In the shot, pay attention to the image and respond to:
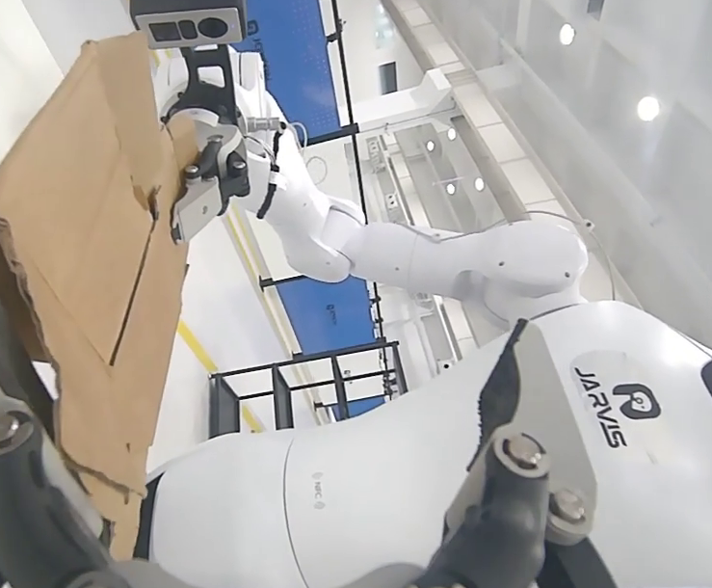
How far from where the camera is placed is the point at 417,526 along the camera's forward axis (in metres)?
0.45

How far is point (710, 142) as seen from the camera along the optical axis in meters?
3.93

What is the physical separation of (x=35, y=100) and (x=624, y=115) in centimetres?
517.4

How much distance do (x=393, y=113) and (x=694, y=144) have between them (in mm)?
3328

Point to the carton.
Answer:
(85, 248)

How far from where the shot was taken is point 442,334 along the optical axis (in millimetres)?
5495

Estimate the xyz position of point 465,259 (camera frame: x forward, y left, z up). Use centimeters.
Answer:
(61.8, -13.7, 4.3)

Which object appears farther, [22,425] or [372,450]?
[372,450]

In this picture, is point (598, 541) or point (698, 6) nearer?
point (598, 541)

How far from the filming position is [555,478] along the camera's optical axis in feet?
0.29

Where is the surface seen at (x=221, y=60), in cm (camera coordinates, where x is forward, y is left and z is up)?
(32.7, 9.8, 17.3)

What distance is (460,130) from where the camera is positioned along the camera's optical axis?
6.41 metres

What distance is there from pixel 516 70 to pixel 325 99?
3.44 metres

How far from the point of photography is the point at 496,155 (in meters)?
5.82

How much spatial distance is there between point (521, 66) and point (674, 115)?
1944mm

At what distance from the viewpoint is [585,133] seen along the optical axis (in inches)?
197.85

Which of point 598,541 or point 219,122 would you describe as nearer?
point 219,122

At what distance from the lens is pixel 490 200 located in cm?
617.4
